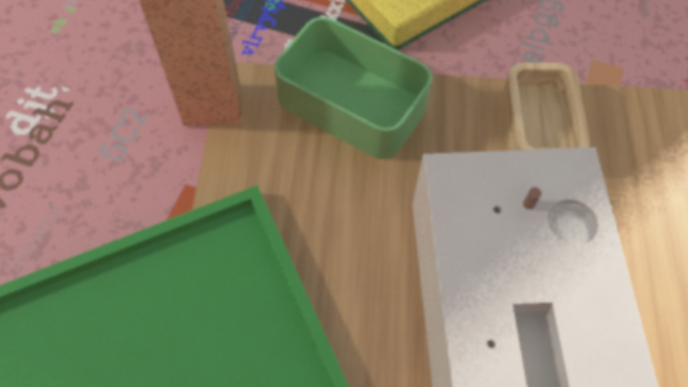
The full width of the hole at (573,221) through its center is 3 centimetres.
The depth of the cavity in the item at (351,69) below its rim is 4 centimetres.
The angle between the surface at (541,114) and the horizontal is 0 degrees.
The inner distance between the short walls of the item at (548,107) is 7 centimetres.
